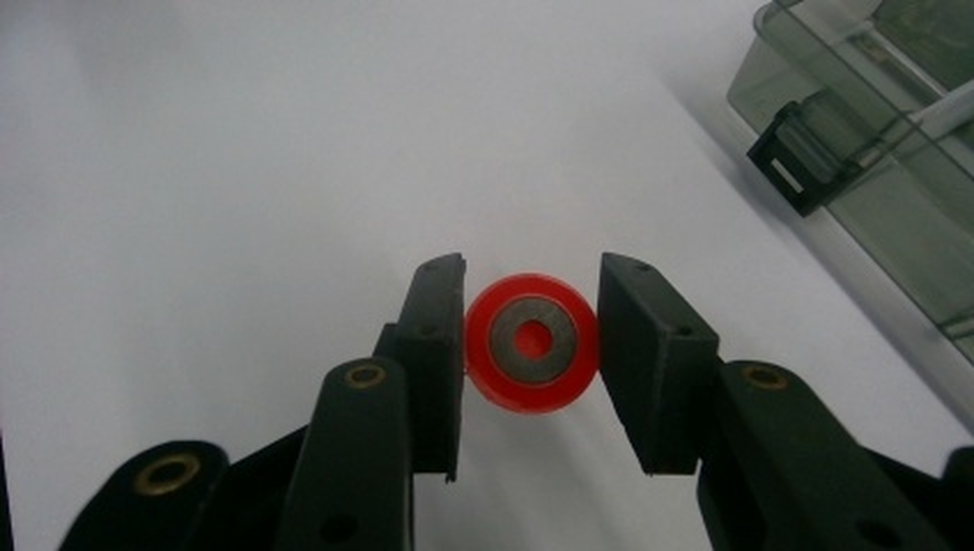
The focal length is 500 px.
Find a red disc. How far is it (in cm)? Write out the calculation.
Pixel: (522, 292)
Opposite edges: (530, 274), (530, 412)
Apparent size = 412 - 274 = 138 px
Real size: about 2.4 cm
Distance from the camera = focal length * real size / apparent size = 500 * 2.4 / 138 = 8.7 cm
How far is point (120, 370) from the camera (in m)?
0.15
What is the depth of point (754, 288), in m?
0.15
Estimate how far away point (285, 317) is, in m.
0.15
